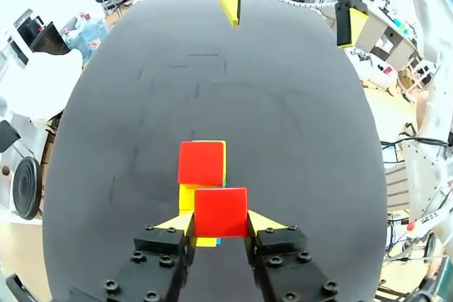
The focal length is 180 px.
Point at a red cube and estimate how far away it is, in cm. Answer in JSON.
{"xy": [220, 213], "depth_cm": 9.7}
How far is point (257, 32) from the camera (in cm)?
34.7
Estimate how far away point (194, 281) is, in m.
0.184
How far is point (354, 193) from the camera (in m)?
0.227
